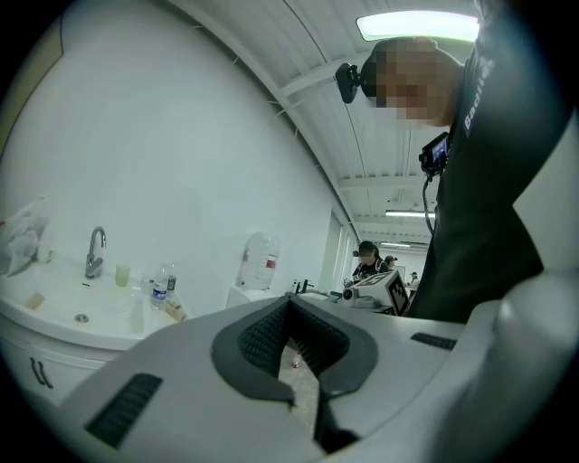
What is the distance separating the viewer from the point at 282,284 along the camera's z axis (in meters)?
1.552

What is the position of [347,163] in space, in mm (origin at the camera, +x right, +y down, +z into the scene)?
(1022, -1199, 2115)

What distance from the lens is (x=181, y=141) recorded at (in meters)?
0.653

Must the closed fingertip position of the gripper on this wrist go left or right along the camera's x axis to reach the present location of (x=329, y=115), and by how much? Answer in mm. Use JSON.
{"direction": "right", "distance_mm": 514}

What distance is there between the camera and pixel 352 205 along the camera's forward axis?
3367mm

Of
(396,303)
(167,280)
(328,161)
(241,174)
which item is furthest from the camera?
(328,161)

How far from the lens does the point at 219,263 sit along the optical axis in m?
0.948

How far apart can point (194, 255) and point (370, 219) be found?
4.087 meters

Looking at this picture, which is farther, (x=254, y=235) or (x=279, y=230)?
(x=279, y=230)

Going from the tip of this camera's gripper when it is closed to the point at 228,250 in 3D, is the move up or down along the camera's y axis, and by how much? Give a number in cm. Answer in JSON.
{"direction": "down", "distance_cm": 8.6}

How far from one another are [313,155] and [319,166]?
268 millimetres

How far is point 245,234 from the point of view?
3.726ft

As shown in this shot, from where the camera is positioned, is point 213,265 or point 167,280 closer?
point 167,280

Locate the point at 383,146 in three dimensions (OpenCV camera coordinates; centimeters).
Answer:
(137.8, -125.0, 157.2)

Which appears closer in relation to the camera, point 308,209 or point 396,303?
point 396,303

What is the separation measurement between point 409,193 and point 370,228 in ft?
6.181

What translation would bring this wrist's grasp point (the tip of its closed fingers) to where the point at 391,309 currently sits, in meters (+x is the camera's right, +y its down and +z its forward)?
(0.138, 0.058, 0.043)

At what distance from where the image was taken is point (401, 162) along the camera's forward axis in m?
1.679

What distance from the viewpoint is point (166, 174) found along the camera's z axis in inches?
24.56

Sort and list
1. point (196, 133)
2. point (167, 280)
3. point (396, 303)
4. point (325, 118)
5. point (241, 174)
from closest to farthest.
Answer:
1. point (396, 303)
2. point (167, 280)
3. point (196, 133)
4. point (241, 174)
5. point (325, 118)

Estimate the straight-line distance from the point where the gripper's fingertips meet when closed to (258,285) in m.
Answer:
1.004

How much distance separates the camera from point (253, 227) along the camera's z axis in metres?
1.204

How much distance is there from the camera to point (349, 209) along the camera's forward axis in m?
3.335

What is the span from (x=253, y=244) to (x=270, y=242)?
0.137m

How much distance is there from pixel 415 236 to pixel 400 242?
21.46 inches

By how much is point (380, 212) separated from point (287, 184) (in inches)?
116.96

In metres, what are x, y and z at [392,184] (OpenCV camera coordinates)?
(1.840, -0.861, 2.022)
